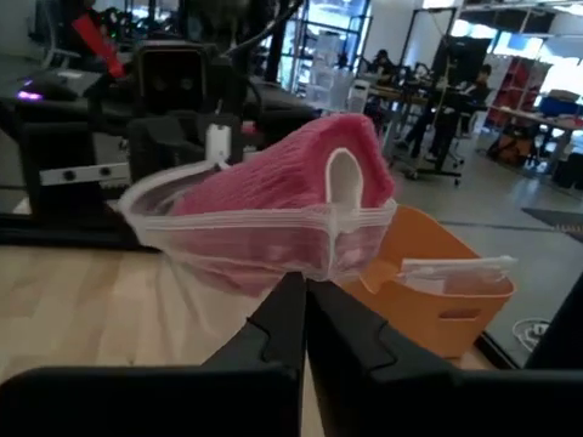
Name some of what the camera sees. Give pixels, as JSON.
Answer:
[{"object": "clear crinkled plastic bag", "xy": [237, 237]}]

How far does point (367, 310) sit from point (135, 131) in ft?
0.615

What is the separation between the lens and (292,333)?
0.069 metres

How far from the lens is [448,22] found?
456.5cm

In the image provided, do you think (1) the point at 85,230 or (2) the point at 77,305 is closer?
(2) the point at 77,305

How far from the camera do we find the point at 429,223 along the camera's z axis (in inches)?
26.84

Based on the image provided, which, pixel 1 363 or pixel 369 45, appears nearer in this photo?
pixel 1 363

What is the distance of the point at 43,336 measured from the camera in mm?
431

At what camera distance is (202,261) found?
0.464 ft

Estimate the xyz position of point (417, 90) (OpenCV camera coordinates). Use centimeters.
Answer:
(131.7, -135.2, 425.0)

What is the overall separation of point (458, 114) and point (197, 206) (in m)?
4.608

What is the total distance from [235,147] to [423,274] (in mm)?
318

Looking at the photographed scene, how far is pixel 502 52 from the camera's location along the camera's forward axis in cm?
509.9

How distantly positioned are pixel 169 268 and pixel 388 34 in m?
4.762

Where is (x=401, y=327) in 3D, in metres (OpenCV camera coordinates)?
(0.134, 0.134, 0.495)

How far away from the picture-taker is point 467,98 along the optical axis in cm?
416.2

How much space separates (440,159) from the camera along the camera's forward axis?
4.454m
